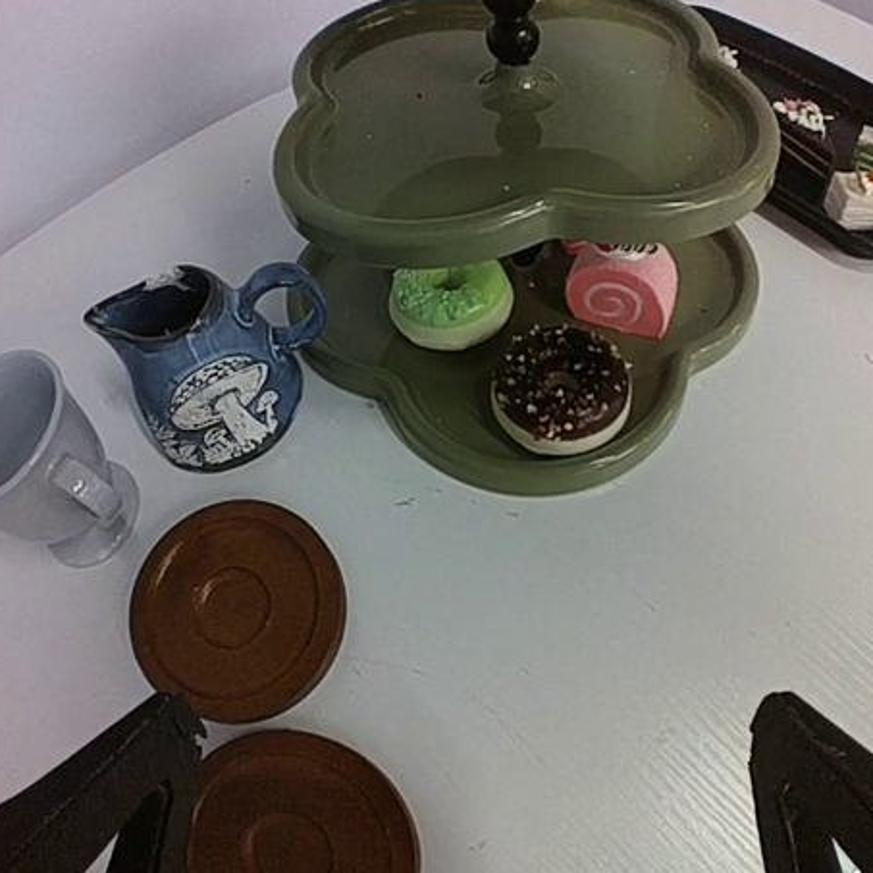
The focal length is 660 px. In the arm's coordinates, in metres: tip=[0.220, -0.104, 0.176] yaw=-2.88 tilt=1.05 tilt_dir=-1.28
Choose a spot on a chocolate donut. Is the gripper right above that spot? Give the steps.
Chocolate donut: at (563, 382)
Going straight down, the gripper lands at: (507, 778)
Error right in the picture ~ 0.030 m
Error up in the picture ~ 0.174 m
Picture right, in the arm's axes = (cos(yaw), sin(yaw)) = (cos(-2.88), sin(-2.88)) = (-0.966, -0.259)
Picture up, in the arm's axes = (-sin(yaw), cos(yaw)) = (0.259, -0.966)
Move = error right * picture right + error up * picture up = 0.030 * (-0.966, -0.259) + 0.174 * (0.259, -0.966) = (0.016, -0.176) m
New position = tip + move = (0.220, -0.104) + (0.016, -0.176) = (0.236, -0.280) m
Length of the move = sqrt(0.016**2 + (-0.176)**2) = 0.177 m
Lined up (within 0.02 m)? 0.177 >= 0.02, so no
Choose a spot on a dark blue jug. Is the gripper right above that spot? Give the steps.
Dark blue jug: at (209, 372)
Going straight down, the gripper lands at: (507, 778)
Error right in the picture ~ -0.136 m
Error up in the picture ~ 0.169 m
Picture right, in the arm's axes = (cos(yaw), sin(yaw)) = (cos(-2.88), sin(-2.88)) = (-0.966, -0.259)
Picture up, in the arm's axes = (-sin(yaw), cos(yaw)) = (0.259, -0.966)
Move = error right * picture right + error up * picture up = -0.136 * (-0.966, -0.259) + 0.169 * (0.259, -0.966) = (0.175, -0.128) m
New position = tip + move = (0.220, -0.104) + (0.175, -0.128) = (0.395, -0.232) m
Length of the move = sqrt(0.175**2 + (-0.128)**2) = 0.217 m
Lined up (within 0.02 m)? 0.217 >= 0.02, so no
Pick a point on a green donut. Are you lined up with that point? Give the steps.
Green donut: at (449, 301)
Going straight down, the gripper lands at: (507, 778)
Error right in the picture ~ -0.025 m
Error up in the picture ~ 0.225 m
Picture right, in the arm's axes = (cos(yaw), sin(yaw)) = (cos(-2.88), sin(-2.88)) = (-0.966, -0.259)
Picture up, in the arm's axes = (-sin(yaw), cos(yaw)) = (0.259, -0.966)
Move = error right * picture right + error up * picture up = -0.025 * (-0.966, -0.259) + 0.225 * (0.259, -0.966) = (0.082, -0.211) m
New position = tip + move = (0.220, -0.104) + (0.082, -0.211) = (0.302, -0.315) m
Length of the move = sqrt(0.082**2 + (-0.211)**2) = 0.226 m
Lined up (within 0.02 m)? 0.226 >= 0.02, so no
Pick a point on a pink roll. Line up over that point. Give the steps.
Pink roll: at (606, 286)
Going straight down, the gripper lands at: (507, 778)
Error right in the picture ~ 0.057 m
Error up in the picture ~ 0.234 m
Picture right, in the arm's axes = (cos(yaw), sin(yaw)) = (cos(-2.88), sin(-2.88)) = (-0.966, -0.259)
Picture up, in the arm's axes = (-sin(yaw), cos(yaw)) = (0.259, -0.966)
Move = error right * picture right + error up * picture up = 0.057 * (-0.966, -0.259) + 0.234 * (0.259, -0.966) = (0.006, -0.241) m
New position = tip + move = (0.220, -0.104) + (0.006, -0.241) = (0.226, -0.345) m
Length of the move = sqrt(0.006**2 + (-0.241)**2) = 0.241 m
Lined up already (within 0.02 m)? 0.241 >= 0.02, so no
